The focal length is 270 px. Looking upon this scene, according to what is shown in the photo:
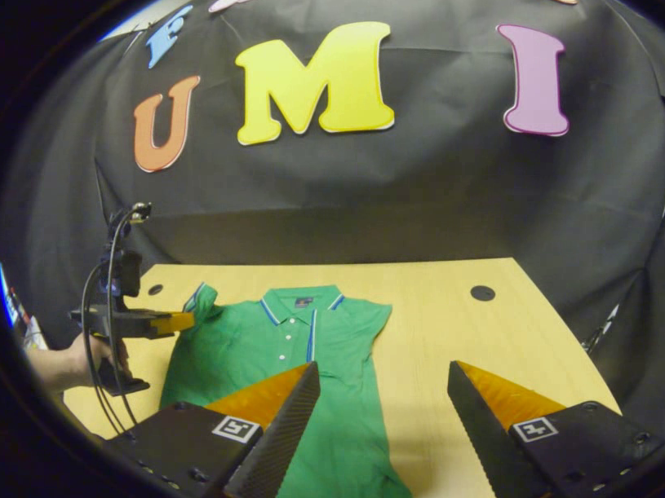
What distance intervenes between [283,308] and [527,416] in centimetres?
48.4

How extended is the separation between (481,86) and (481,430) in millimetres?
549

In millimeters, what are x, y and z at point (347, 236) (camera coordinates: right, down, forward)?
(33, -31, 592)

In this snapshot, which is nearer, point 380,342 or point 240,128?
point 380,342

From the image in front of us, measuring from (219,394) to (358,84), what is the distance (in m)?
0.645

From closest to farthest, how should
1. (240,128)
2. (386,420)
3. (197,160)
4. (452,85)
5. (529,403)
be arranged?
(529,403) < (386,420) < (452,85) < (240,128) < (197,160)

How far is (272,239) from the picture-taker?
630 mm

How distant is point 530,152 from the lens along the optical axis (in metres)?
0.377

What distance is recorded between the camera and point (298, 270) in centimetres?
65.2

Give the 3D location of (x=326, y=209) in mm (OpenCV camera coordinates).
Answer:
(-14, -96, 549)

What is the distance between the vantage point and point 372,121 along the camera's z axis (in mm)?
435

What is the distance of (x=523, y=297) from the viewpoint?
42.5cm

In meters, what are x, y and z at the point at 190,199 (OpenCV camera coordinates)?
(-0.387, -0.148, 0.614)

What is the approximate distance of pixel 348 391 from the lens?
31.3cm

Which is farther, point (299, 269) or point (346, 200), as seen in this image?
point (299, 269)

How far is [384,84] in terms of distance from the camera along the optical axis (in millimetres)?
395

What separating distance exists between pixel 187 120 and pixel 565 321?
1237 mm

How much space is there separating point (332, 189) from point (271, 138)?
0.187 m

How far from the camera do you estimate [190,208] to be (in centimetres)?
62.6

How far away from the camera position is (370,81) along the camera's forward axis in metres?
0.399

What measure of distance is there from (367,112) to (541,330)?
0.565 meters

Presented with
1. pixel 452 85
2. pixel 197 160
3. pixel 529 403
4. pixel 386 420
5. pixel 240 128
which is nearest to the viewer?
pixel 529 403

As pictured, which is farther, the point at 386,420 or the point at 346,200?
the point at 346,200
